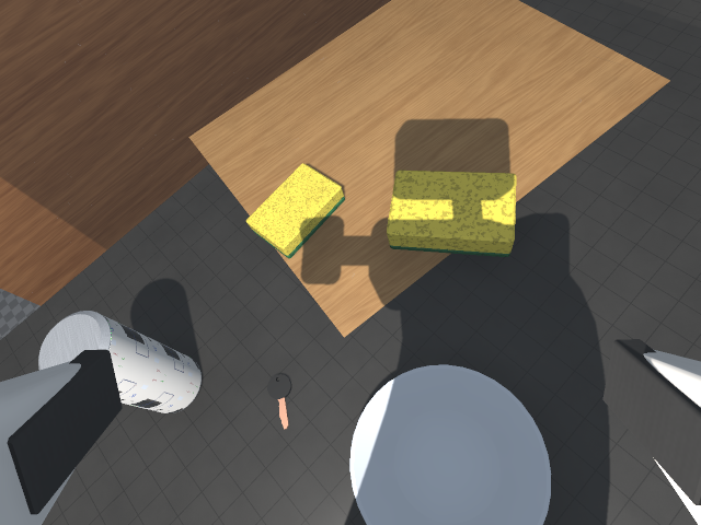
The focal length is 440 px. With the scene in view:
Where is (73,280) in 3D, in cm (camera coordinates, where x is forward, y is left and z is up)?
(49.1, 30.6, -2.0)

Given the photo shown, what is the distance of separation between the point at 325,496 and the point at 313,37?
77.7cm

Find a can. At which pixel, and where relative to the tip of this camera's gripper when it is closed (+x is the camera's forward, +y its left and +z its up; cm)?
(133, 359), offset (22.1, 15.8, -4.5)

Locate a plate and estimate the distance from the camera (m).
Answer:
[448, 453], 0.342 m

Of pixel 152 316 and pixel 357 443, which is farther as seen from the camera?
pixel 152 316

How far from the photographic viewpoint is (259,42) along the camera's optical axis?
75.6 centimetres

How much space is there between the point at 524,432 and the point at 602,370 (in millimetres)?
86

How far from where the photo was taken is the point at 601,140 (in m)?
0.442

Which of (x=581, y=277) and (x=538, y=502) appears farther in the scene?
(x=581, y=277)

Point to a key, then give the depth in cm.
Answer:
(280, 395), 38.7 cm

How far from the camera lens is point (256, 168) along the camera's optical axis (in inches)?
20.13

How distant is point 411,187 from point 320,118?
17.3 cm

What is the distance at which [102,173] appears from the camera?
0.700m

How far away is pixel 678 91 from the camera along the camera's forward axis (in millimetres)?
450

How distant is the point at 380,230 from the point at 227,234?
0.167 meters

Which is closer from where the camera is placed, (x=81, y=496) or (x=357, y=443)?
(x=357, y=443)

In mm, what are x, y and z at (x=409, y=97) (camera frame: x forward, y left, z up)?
(515, -68, 192)

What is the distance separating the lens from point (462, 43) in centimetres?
53.7

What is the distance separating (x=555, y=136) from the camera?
0.454 meters

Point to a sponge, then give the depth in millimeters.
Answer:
(452, 212), 401 millimeters

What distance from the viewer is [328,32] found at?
2.784ft
